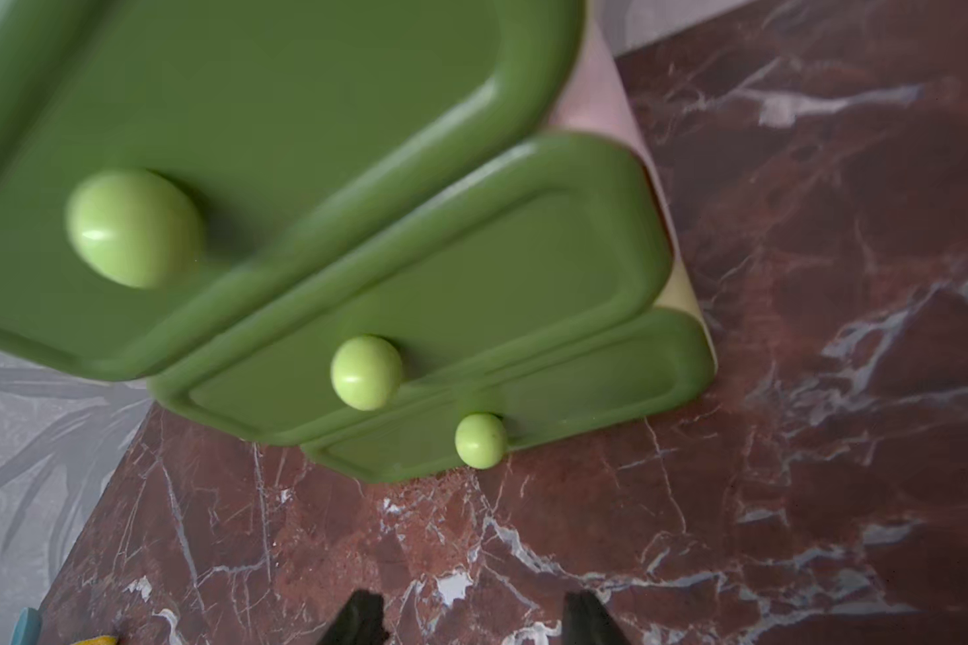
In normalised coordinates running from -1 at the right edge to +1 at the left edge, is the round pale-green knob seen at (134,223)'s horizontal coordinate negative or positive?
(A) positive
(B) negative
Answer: A
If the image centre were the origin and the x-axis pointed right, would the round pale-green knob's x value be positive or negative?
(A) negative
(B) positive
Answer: A
